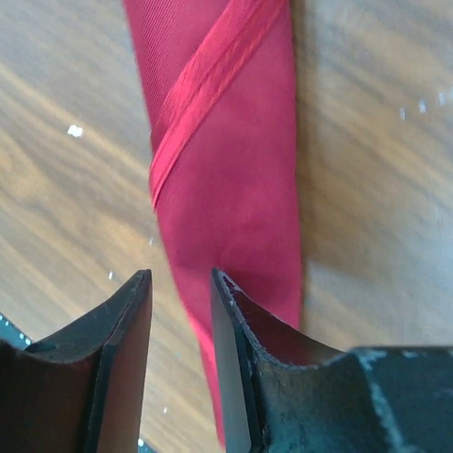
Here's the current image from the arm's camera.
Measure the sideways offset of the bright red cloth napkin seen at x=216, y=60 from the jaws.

right 1.3 cm

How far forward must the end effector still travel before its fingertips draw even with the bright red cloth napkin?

4.4 cm

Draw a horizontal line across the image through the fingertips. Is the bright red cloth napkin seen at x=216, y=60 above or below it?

above

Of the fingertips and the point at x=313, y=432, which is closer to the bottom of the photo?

the point at x=313, y=432

